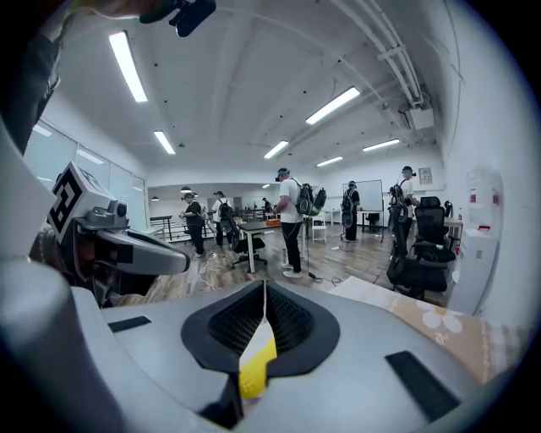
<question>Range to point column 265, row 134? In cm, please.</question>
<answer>381.5</answer>
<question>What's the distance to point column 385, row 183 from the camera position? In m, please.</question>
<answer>3.427</answer>
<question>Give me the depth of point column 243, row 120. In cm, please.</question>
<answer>313.0</answer>
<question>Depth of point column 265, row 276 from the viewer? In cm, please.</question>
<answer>187.8</answer>
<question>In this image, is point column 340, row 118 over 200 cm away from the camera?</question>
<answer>Yes</answer>
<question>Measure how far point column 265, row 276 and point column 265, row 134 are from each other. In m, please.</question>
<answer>4.181</answer>
